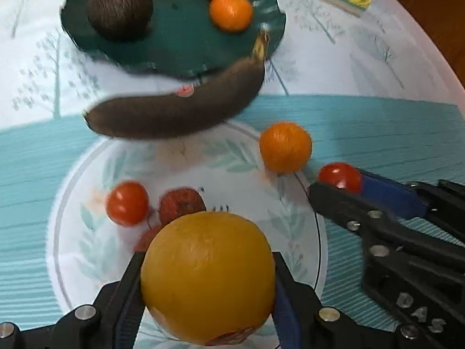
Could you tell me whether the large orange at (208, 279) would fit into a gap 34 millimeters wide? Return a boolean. False
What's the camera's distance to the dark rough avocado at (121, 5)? 195 millimeters.
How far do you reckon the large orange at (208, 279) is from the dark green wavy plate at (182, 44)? 233 millimeters.
